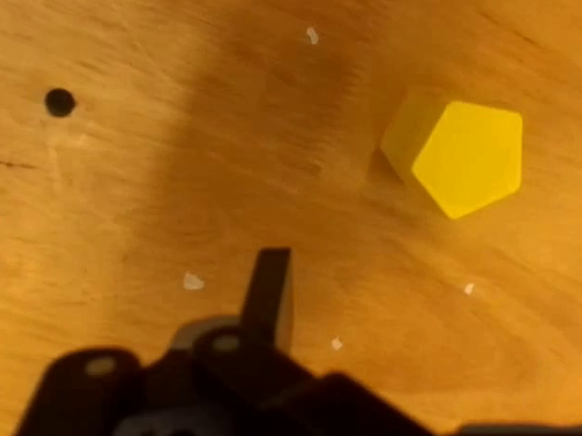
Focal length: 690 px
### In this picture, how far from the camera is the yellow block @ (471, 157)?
0.224 m

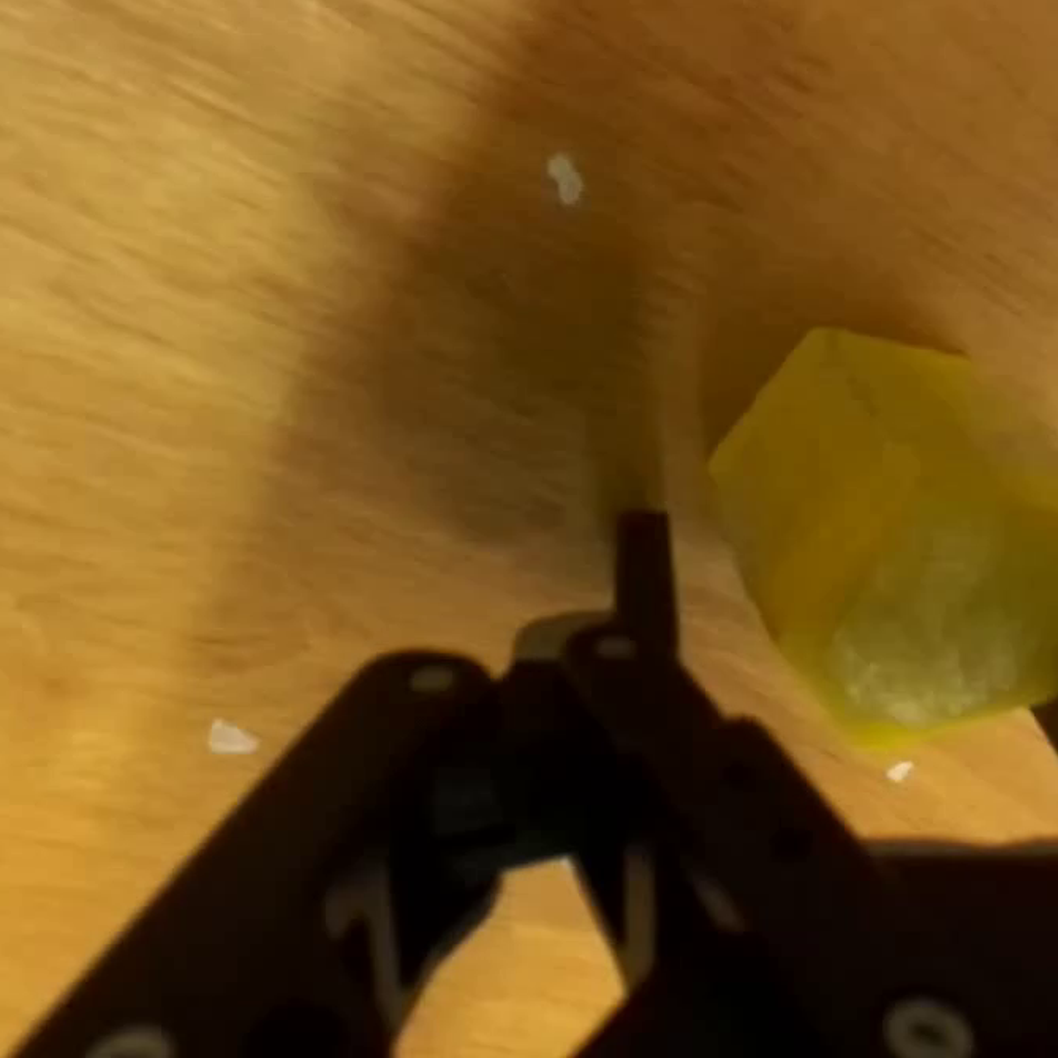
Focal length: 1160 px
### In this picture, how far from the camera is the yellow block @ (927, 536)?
0.115 m

